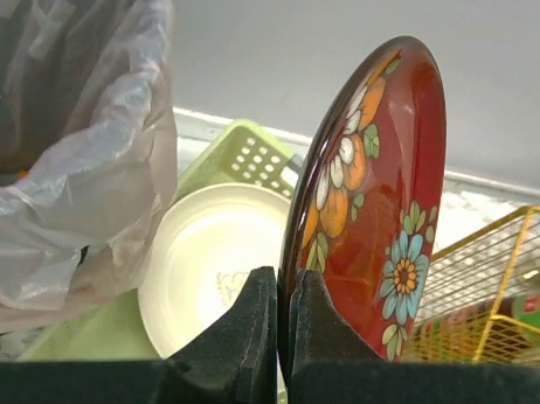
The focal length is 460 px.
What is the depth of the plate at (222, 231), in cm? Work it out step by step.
Actual size ≈ 17.0 cm
Edges: (140, 311), (274, 193)
Size in the image = √((274 - 140)² + (311 - 193)²) = 179 px
Depth = focal length · actual size / size in the image = 460 · 17.0 / 179 = 43.7 cm
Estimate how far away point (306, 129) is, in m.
0.560
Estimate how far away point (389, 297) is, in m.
0.214
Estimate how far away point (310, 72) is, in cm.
46.8
